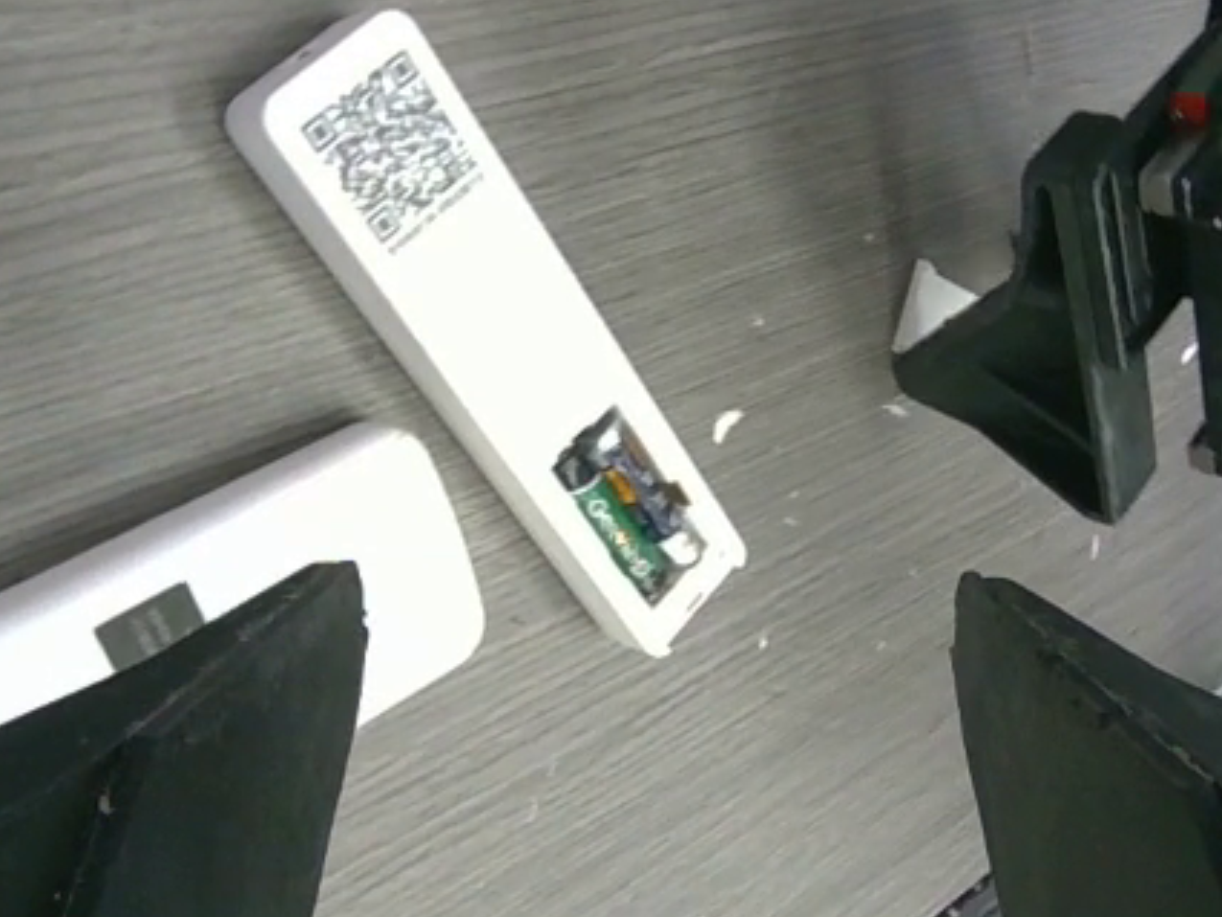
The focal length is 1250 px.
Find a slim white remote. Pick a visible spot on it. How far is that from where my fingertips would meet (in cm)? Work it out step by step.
Where the fingertips would meet: pixel (649, 588), depth ≈ 14.9 cm
Slim white remote: pixel (464, 303), depth ≈ 23.8 cm
Ahead = object depth - fingertip depth = 23.8 - 14.9 = 8.9 cm
Right of the fingertips ≈ -3.7 cm
Down from the fingertips ≈ -4.3 cm
Straight-line distance = √(ahead² + right² + down²) = √(8.9² + (-3.7)² + (-4.3)²) = 10.6 cm
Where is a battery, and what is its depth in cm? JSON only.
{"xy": [645, 501], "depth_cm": 27.7}
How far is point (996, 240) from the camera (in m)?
0.372
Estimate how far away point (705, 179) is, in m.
0.298
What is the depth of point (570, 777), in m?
0.301
